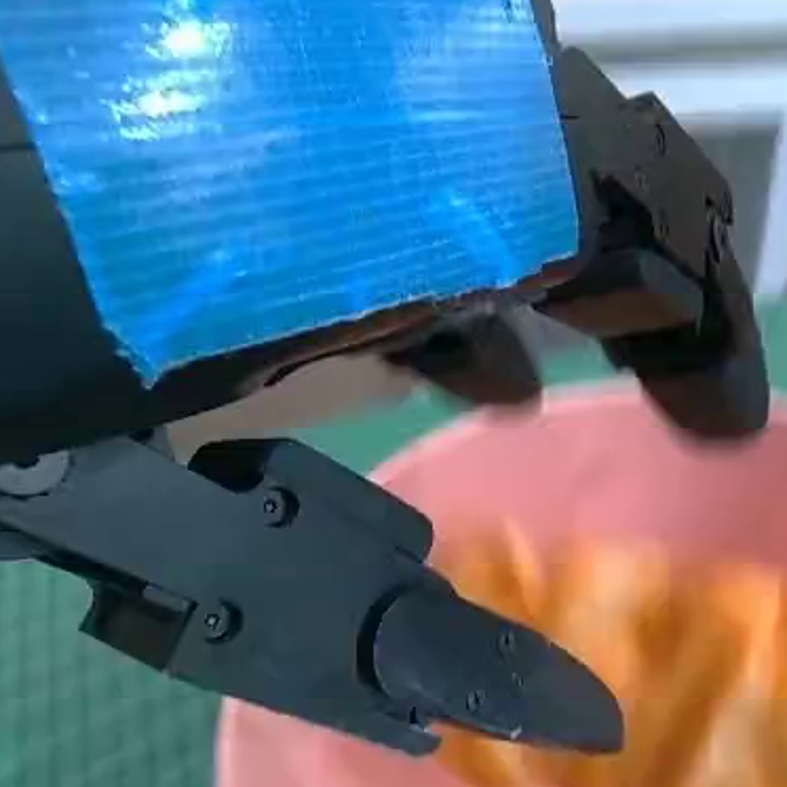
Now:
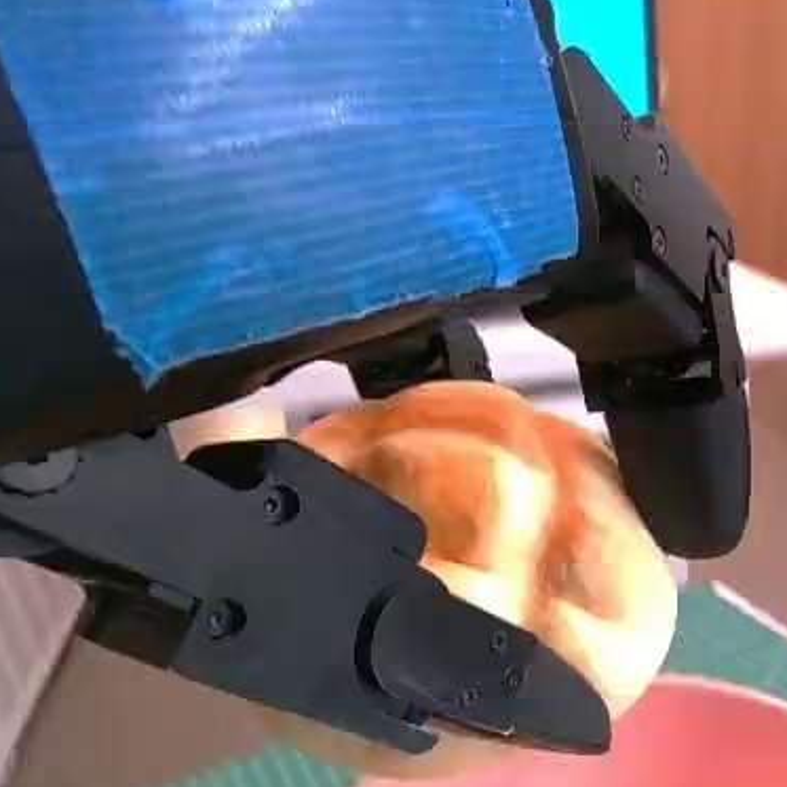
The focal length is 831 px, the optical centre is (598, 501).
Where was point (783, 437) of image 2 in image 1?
out of view
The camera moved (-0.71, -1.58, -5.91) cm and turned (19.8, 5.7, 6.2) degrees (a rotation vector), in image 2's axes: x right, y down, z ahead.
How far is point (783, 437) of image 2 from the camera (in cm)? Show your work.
In image 1: out of view, so can't triangulate
Depth ~ 255.0 cm
